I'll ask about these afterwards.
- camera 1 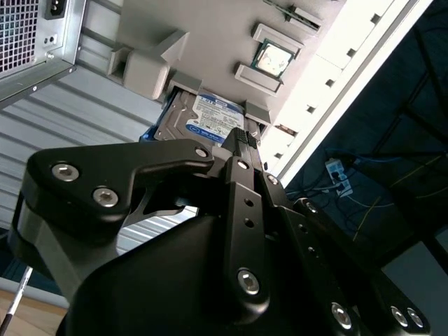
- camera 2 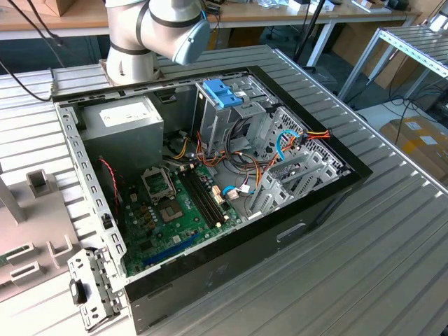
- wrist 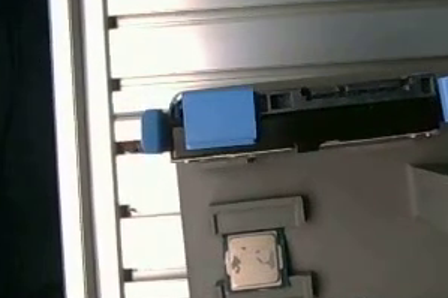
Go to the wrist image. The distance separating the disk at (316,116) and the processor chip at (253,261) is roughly 166 mm.
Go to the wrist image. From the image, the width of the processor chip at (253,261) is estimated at 37 mm.
